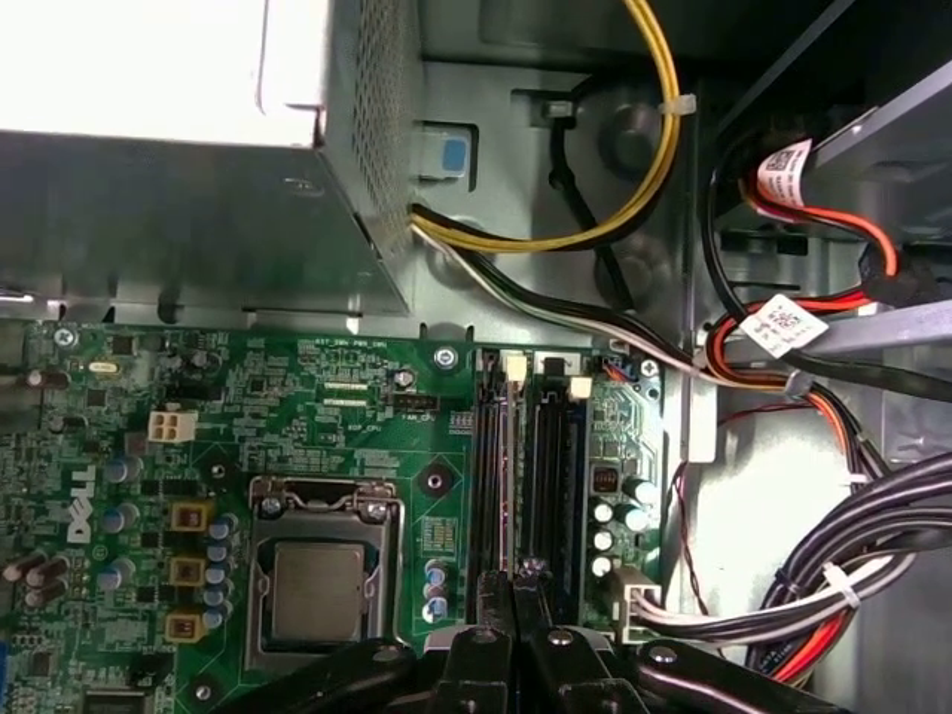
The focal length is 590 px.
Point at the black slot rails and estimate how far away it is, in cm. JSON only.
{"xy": [554, 463], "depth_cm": 19.8}
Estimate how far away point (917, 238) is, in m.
0.215
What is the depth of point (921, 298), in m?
0.136
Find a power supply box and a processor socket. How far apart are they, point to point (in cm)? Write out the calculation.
Power supply box: pixel (150, 91), depth ≈ 6.7 cm
Processor socket: pixel (316, 583), depth ≈ 19.8 cm
Difference in the image plane ≈ 10.6 cm
Depth difference = 19.8 - 6.7 = 13.1 cm
Straight-line distance = √(difference in the image plane² + depth difference²) = √(10.6² + 13.1²) = 16.9 cm
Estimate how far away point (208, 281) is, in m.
0.164
